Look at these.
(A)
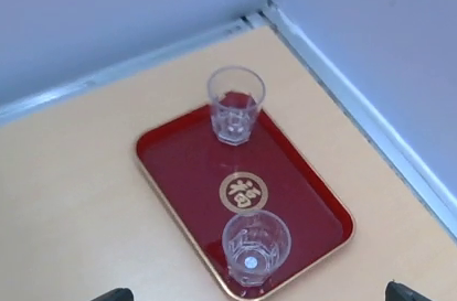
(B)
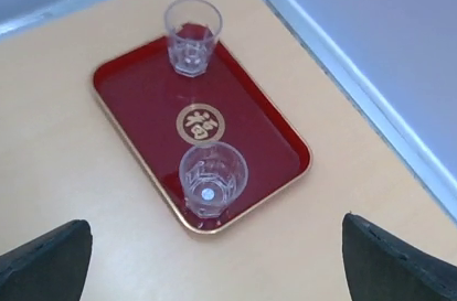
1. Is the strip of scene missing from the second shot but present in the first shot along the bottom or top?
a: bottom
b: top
b
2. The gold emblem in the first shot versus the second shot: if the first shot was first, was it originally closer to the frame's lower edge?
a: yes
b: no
a
